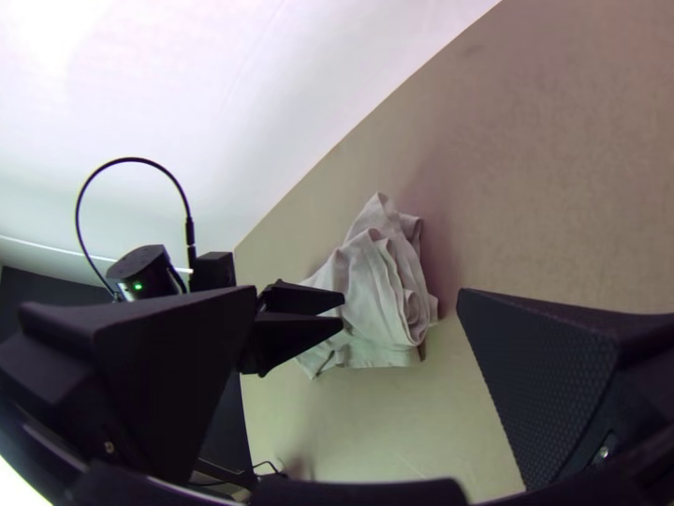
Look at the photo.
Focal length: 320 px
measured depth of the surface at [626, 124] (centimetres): 17.1
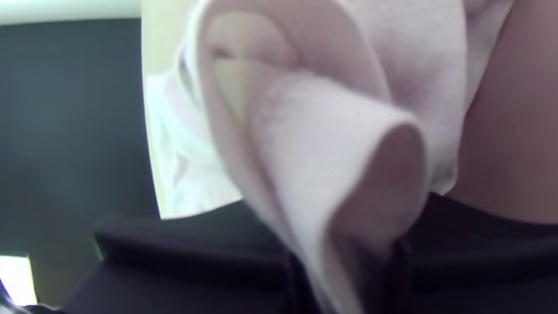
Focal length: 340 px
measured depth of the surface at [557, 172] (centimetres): 6.3
